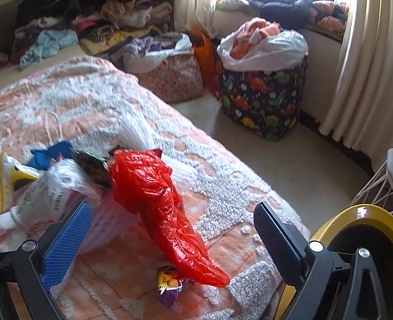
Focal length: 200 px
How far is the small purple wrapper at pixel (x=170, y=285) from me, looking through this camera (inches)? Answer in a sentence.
The depth is 4.7 inches.
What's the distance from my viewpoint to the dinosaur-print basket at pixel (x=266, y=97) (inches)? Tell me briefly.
Roughly 36.6 inches from the viewpoint.
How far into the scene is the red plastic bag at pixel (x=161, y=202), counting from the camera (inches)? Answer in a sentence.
The camera is 6.0 inches from the red plastic bag at pixel (x=161, y=202).
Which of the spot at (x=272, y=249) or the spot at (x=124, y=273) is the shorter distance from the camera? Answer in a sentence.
The spot at (x=272, y=249) is closer to the camera.
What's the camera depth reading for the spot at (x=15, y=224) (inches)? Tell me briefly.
Approximately 4.4 inches.
